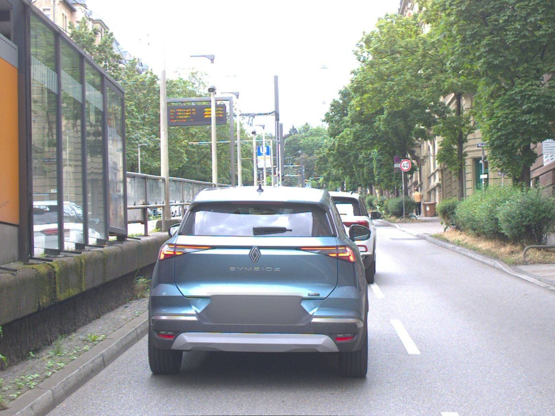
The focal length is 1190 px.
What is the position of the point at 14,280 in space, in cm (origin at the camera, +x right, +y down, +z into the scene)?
(-188, 52, 847)

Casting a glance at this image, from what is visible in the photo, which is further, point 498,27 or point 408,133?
point 408,133

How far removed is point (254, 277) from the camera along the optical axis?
8.58 metres

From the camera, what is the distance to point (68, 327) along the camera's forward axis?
1073cm

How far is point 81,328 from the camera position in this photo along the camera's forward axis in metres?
11.2

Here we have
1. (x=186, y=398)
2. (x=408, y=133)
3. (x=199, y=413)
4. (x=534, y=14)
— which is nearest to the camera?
(x=199, y=413)

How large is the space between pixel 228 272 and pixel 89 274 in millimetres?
3074

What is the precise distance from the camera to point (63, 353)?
9.94m

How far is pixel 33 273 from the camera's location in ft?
31.4

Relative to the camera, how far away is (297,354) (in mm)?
8525

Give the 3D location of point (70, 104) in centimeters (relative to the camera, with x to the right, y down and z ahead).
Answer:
(-202, -100, 1157)

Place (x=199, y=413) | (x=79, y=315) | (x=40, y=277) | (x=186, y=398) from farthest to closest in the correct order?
(x=79, y=315) → (x=40, y=277) → (x=186, y=398) → (x=199, y=413)

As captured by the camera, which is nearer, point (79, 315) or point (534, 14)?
point (79, 315)

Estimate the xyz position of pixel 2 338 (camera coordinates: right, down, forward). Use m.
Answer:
(-1.99, 0.94, 8.57)

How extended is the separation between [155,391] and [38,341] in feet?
3.94

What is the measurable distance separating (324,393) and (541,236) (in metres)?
16.4

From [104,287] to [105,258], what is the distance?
0.29m

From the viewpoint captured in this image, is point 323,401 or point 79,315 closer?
point 323,401

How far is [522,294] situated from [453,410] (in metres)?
9.98

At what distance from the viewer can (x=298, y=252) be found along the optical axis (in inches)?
336

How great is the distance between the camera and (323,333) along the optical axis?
28.2 feet

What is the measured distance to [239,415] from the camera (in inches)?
319

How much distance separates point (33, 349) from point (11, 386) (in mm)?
1329
